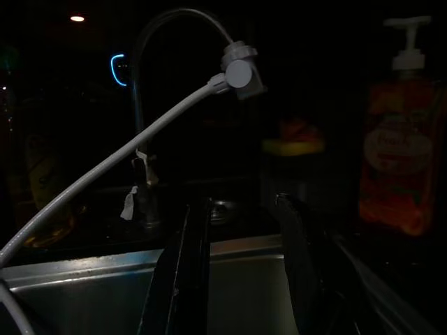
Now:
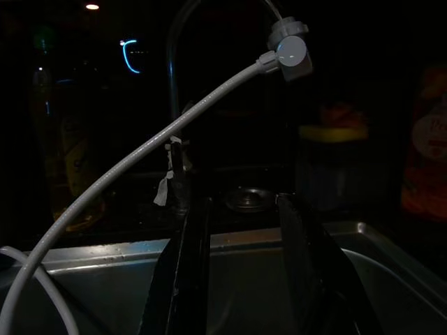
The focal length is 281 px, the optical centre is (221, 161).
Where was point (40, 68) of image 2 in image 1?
[4, 88]
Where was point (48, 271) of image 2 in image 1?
[11, 288]
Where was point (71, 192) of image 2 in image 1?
[37, 208]
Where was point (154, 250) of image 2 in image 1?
[120, 263]
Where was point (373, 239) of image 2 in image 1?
hidden
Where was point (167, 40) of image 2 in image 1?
[130, 61]
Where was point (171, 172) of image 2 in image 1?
[135, 187]
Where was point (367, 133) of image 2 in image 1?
[324, 147]
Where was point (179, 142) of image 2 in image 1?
[144, 157]
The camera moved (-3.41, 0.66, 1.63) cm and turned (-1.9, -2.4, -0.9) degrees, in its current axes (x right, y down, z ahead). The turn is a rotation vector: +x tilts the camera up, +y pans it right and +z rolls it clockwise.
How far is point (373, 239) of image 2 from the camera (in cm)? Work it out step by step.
Same point in image 1: hidden, so can't triangulate
Depth ~ 37.0 cm
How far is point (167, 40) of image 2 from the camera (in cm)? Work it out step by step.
Same point in image 1: (130, 61)
Lens distortion: small
Corrected for the turn = (130, 61) rotated by (1.9, 2.4, 0.9) degrees = (143, 50)
Shift in x = 143 - 167 = -24 px
Pixels from centre = 143 - 221 = -78 px
Depth = (focal length * move right - pixels from centre * move ahead) / shift = (281 * (-3.41) - (-78) * 1.63) / (-24) = (-958.21 - (-127.14)) / (-24) = -831.07 / (-24) = 34.6 cm
